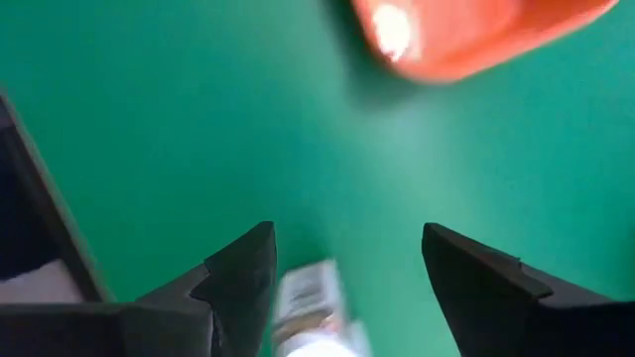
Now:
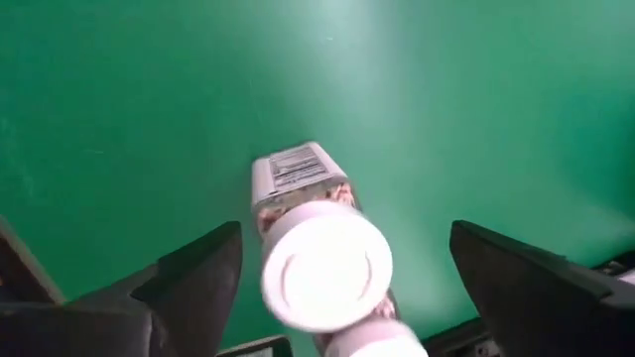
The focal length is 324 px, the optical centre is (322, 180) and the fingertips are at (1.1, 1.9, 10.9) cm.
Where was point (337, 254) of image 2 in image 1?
out of view
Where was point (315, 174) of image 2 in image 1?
[314, 302]
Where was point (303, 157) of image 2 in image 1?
[312, 280]
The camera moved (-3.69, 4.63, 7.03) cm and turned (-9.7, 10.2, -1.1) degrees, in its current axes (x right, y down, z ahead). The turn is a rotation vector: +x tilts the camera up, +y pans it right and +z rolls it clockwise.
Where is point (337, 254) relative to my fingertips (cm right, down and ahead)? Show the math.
Same point in image 1: out of view, so can't triangulate
Depth: about 11.1 cm
Right of the camera = (x - centre x) * depth / focal length = (337 - 322) * 11.1 / 324 = 0.5 cm
Down from the camera = (y - centre y) * depth / focal length = (254 - 180) * 11.1 / 324 = 2.5 cm
Offset = (right, down, depth) - fingertips = (0.5, 2.5, 11.1) - (1.1, 1.9, 10.9) = (-0.6, 0.6, 0.2) cm
Between the fingers? yes
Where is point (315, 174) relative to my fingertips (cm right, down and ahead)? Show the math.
Same point in image 1: (314, 302)
Lens distortion: small
Without the rotation = (314, 302) rotated by (9.7, -10.2, 1.1) degrees = (255, 244)
Disparity in y = 244 - 174 = 70 px
Pixels from centre = 244 - 180 = 64 px
Depth = (focal length * move down - pixels from centre * move ahead) / disparity = (324 * 4.63 - 64 * 7.03) / 70 = (1500.12 - 449.92) / 70 = 1050.2 / 70 = 15.0 cm
Right of the camera = (x - centre x) * depth / focal length = (315 - 322) * 15.0 / 324 = -0.3 cm
Down from the camera = (y - centre y) * depth / focal length = (174 - 180) * 15.0 / 324 = -0.3 cm
Offset = (right, down, depth) - fingertips = (-0.3, -0.3, 15.0) - (1.1, 1.9, 10.9) = (-1.4, -2.2, 4.1) cm
Between the fingers? no
